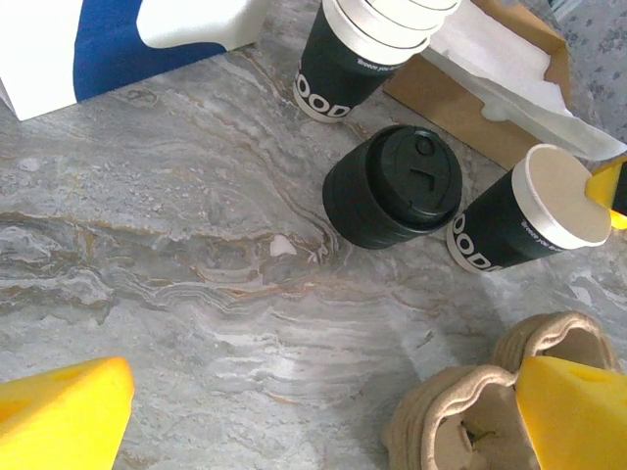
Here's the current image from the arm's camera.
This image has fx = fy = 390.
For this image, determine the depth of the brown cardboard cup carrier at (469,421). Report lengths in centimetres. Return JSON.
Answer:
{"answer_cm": 28.2}
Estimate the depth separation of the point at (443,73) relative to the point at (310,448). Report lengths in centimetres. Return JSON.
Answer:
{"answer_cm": 10.8}
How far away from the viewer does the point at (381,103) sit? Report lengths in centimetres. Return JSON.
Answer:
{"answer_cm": 41.0}
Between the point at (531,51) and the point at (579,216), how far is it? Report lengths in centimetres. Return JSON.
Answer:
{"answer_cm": 34.6}
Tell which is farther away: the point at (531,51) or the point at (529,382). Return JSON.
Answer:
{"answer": "point at (531,51)"}
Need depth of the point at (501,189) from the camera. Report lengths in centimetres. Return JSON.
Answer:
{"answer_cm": 31.0}
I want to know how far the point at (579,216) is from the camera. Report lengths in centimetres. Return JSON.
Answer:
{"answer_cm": 28.4}
